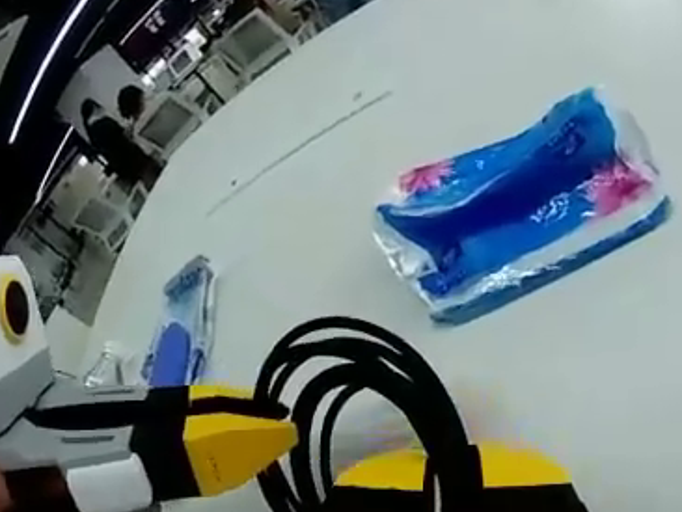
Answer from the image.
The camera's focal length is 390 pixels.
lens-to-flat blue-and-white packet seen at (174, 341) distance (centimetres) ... 34
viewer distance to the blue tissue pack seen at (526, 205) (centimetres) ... 18
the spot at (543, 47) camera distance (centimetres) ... 27
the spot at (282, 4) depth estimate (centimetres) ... 245
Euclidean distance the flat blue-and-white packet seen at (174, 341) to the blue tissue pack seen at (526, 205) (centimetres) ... 32
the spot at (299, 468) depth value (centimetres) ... 16
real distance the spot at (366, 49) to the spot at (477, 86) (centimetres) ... 30
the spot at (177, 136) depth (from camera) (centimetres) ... 276
